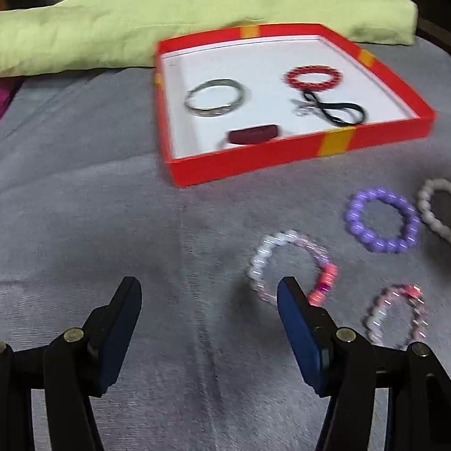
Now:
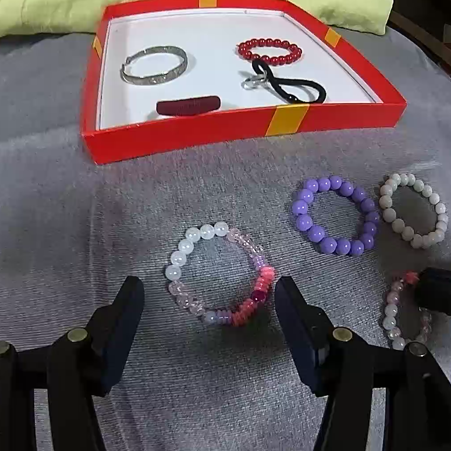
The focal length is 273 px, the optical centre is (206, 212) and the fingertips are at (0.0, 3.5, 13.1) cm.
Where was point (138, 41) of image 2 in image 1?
[194, 74]
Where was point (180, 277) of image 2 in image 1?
[262, 276]
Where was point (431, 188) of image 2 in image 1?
out of view
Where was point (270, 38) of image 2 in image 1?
[312, 65]
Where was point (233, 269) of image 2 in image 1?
[303, 268]
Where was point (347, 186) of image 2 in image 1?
[390, 195]
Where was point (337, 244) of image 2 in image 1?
[385, 243]
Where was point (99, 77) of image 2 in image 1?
[166, 110]
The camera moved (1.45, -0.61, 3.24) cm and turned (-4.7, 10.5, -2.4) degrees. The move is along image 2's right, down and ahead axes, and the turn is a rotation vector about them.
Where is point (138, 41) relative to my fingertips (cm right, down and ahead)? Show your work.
Match in image 1: (194, 74)
Lens distortion: too large to triangulate
Estimated depth ≈ 25.5 cm
Right of the camera ≈ -7.6 cm
Down from the camera ≈ -19.1 cm
Offset = (right, down, depth) - fingertips = (-7.6, -19.1, 25.5) - (0.0, 3.5, 13.1) = (-7.6, -22.6, 12.4) cm
Would closing now pinch that exact spot? no
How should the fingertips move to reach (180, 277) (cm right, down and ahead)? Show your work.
Match in image 1: (262, 276)
Lens distortion: too large to triangulate
Estimated depth ≈ 13.2 cm
Right of the camera = (x - centre x) * depth / focal length = (180 - 206) * 13.2 / 273 = -1.3 cm
Down from the camera = (y - centre y) * depth / focal length = (277 - 212) * 13.2 / 273 = 3.1 cm
Offset = (right, down, depth) - fingertips = (-1.3, 3.1, 13.2) - (0.0, 3.5, 13.1) = (-1.3, -0.4, 0.1) cm
Would closing now pinch that exact spot? yes
